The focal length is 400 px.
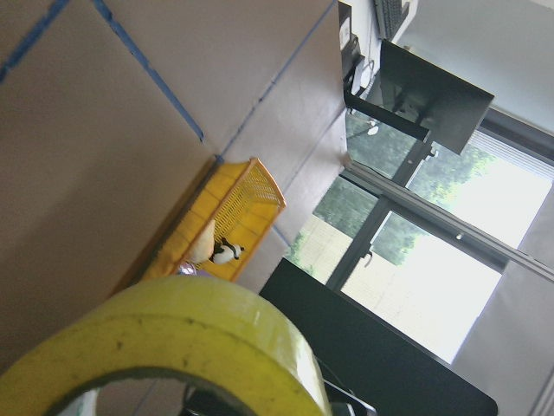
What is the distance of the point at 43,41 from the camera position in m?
0.37

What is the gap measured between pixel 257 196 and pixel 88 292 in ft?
1.40

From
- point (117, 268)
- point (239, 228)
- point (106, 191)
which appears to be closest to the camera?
point (106, 191)

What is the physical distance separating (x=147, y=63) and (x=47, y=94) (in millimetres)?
129

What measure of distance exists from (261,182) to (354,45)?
0.55m

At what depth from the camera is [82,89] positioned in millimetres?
429

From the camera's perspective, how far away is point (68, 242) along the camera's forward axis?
0.53m

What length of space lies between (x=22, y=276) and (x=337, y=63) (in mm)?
798

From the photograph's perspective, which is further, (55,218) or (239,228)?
(239,228)

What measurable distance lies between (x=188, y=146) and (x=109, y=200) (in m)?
0.15

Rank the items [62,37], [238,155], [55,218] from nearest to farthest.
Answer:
[62,37]
[55,218]
[238,155]

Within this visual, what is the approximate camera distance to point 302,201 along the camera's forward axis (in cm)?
135.2

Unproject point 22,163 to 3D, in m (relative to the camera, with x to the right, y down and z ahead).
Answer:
(-0.263, -0.048, 0.414)

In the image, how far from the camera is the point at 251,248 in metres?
0.95

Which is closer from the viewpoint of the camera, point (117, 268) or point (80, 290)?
point (80, 290)

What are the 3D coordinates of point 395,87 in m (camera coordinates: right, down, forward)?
(0.362, -0.379, 1.239)

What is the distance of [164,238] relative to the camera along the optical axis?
727 millimetres

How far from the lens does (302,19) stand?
0.73m

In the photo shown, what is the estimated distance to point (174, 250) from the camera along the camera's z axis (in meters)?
0.71

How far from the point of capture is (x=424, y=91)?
1.16 metres

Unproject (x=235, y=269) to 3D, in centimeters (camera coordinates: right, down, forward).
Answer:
(-10.0, 14.0, 94.6)

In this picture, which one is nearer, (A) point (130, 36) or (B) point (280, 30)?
(A) point (130, 36)

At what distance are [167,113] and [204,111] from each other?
8.1 centimetres
